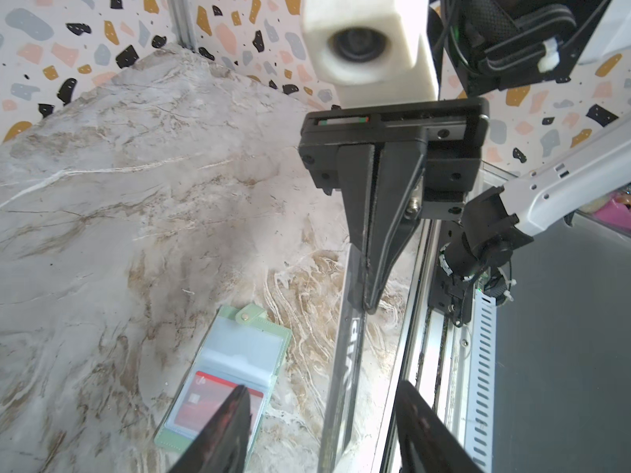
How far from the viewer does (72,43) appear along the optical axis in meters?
0.515

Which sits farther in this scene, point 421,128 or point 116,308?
point 116,308

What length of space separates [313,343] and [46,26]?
2.148ft

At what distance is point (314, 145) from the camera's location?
15.6 centimetres

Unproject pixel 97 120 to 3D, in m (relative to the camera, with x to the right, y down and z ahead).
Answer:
(-0.401, -0.200, 0.511)

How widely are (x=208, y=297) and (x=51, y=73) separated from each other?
0.491 m

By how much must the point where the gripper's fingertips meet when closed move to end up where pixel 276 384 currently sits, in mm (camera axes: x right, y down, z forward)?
(-52, 123, 246)

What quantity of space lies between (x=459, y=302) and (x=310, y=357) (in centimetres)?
26.2

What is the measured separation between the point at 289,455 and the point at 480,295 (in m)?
0.382

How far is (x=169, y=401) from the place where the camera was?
309 millimetres

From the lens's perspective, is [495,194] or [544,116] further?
[544,116]

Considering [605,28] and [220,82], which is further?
[220,82]

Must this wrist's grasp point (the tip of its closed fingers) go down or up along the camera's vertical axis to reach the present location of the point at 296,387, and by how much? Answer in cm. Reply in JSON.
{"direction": "down", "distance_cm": 12.9}

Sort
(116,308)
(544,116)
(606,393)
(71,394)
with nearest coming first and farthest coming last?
(71,394), (116,308), (606,393), (544,116)

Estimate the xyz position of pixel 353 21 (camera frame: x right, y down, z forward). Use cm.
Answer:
(1.2, -6.2, 8.4)

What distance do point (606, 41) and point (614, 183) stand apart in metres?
0.184

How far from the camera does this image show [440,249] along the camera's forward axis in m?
0.481

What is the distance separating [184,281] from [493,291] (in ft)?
1.685

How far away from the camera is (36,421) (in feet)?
0.924

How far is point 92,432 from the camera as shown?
0.284m

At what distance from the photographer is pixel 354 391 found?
125 millimetres

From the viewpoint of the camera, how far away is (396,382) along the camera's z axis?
1.184 feet

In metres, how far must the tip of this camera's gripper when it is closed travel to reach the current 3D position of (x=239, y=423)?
0.028

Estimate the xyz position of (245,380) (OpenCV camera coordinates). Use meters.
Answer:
(-0.086, 0.168, 0.325)

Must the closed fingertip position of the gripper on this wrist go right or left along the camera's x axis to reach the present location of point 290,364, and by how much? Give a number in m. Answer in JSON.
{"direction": "left", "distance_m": 0.034}

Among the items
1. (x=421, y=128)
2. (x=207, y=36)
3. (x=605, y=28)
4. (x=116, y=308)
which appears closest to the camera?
(x=421, y=128)

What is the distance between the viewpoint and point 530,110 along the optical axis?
0.553 meters
